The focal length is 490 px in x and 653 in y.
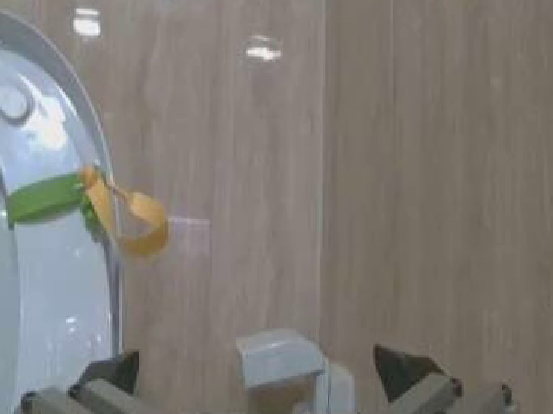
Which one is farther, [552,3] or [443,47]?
[443,47]

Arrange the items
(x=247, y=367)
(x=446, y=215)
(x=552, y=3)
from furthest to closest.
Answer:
(x=247, y=367) > (x=446, y=215) > (x=552, y=3)

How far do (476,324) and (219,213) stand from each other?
44.2 cm

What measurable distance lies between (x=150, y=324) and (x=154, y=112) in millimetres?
245

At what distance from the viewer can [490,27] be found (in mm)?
403

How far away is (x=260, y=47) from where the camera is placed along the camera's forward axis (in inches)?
31.82

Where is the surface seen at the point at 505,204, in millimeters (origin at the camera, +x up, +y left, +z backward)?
(1, -165, -368)

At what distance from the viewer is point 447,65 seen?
457 millimetres

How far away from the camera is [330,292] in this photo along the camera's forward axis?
0.71 m

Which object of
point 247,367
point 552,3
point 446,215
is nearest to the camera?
point 552,3

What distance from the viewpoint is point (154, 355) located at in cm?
70.7

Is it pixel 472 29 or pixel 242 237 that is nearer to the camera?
pixel 472 29

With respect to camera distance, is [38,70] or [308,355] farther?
[308,355]

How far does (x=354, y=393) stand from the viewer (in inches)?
23.00

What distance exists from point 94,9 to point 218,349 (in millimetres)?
443

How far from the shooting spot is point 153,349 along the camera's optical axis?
2.323ft

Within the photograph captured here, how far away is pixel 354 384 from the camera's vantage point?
1.932 feet

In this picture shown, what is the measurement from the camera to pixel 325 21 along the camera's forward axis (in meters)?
0.83

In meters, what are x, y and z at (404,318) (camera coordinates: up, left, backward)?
(-0.083, -0.127, -0.498)

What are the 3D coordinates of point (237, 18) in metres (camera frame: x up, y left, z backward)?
(0.232, 0.064, -0.808)

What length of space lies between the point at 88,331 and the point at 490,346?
1.021 feet

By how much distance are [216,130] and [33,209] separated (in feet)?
1.26

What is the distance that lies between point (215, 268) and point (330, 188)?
195mm
